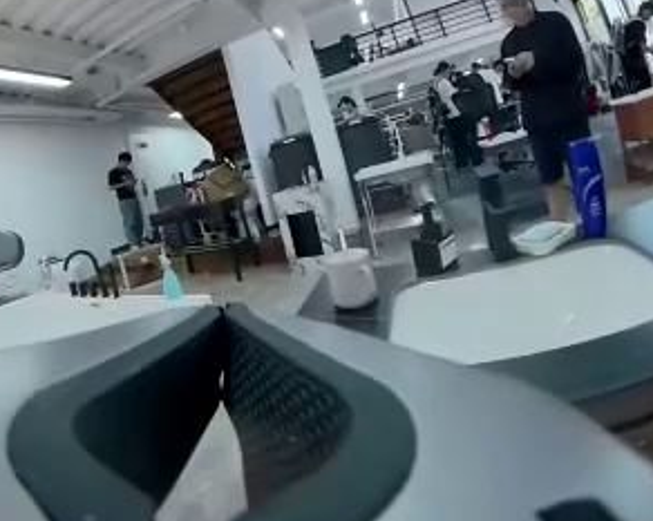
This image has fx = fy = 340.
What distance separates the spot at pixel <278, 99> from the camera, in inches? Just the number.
175.8

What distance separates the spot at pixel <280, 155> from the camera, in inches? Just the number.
141.9

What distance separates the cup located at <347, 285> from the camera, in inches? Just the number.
25.8

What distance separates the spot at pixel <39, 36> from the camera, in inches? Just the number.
74.3

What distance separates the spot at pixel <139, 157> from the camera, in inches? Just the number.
177.9

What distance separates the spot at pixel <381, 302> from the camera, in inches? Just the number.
26.4

